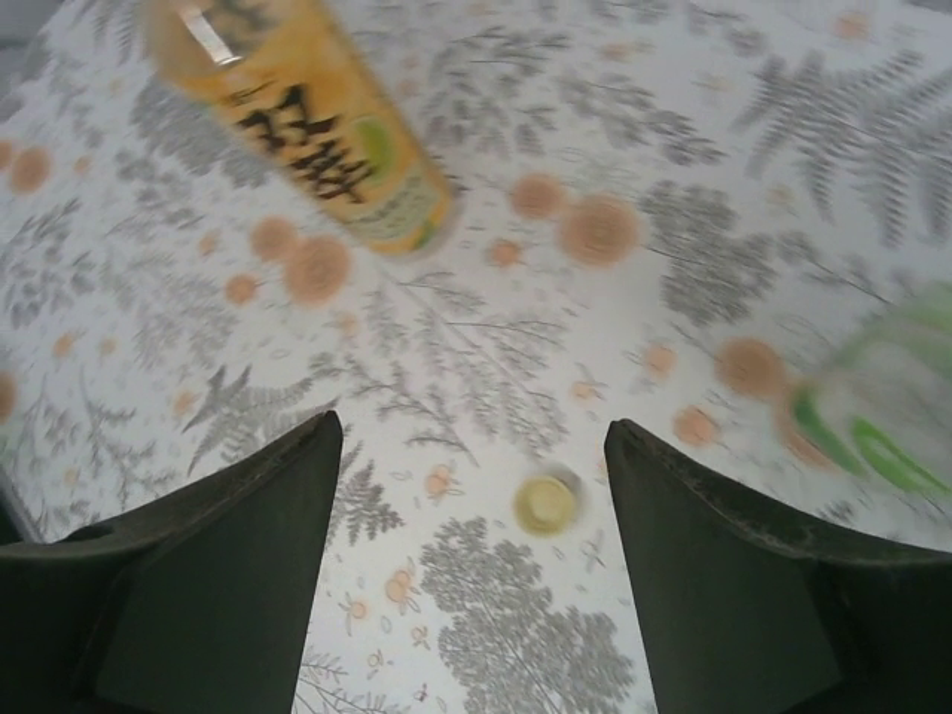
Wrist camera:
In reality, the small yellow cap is 32 mm wide.
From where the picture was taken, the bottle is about 215 mm away.
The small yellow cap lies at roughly 300 mm from the camera.
